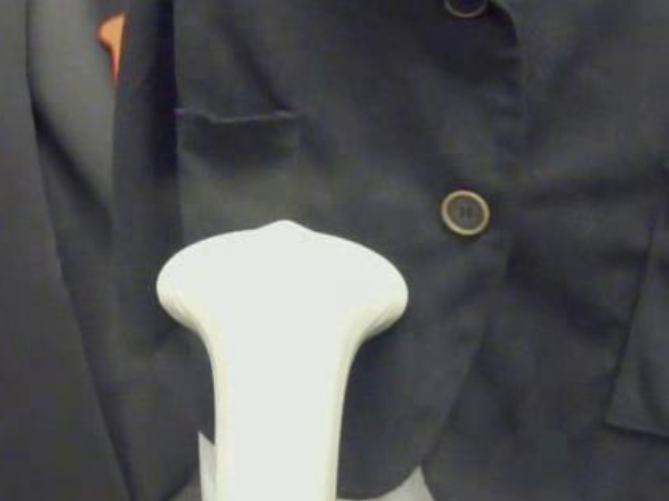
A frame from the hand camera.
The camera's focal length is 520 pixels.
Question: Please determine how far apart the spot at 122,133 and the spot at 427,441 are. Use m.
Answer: ~0.297 m

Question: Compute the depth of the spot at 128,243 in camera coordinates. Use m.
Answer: ~0.339 m

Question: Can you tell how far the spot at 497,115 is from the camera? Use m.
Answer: ~0.222 m

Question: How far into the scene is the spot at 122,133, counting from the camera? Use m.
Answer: ~0.330 m

